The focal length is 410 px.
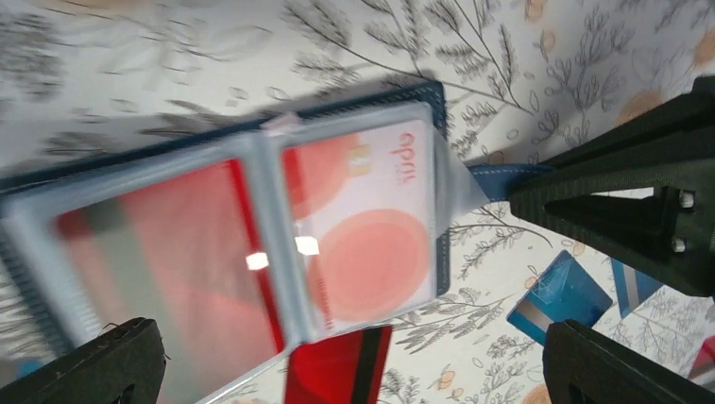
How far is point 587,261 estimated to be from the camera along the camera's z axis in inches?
10.01

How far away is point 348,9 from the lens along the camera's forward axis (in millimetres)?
136

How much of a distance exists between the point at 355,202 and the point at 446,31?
7.4 centimetres

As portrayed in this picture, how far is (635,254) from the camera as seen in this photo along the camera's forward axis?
0.170m

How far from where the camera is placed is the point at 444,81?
0.163 m

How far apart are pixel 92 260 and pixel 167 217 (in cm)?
2.6

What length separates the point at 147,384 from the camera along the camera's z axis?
8.8 centimetres

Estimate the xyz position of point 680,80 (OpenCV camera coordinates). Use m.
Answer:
(0.175, -0.066, 0.223)

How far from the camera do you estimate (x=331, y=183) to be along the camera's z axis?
0.477 feet

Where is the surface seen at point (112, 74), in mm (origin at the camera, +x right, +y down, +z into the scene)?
(-72, -38, 116)

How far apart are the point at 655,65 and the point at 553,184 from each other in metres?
0.100

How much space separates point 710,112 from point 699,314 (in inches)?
11.28

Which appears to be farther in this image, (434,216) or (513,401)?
(513,401)

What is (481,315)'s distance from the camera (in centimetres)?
23.3

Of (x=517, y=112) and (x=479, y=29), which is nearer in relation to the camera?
(x=479, y=29)

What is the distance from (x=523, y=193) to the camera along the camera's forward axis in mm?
184

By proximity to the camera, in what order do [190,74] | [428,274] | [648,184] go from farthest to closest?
[428,274] → [648,184] → [190,74]

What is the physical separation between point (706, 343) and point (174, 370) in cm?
46.2

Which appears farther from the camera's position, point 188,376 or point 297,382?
point 297,382

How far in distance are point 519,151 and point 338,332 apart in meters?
0.118

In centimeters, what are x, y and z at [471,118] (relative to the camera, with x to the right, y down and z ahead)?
(4.9, -3.6, 17.6)

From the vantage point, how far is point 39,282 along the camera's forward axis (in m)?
0.129

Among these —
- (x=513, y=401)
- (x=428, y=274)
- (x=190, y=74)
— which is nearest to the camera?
(x=190, y=74)
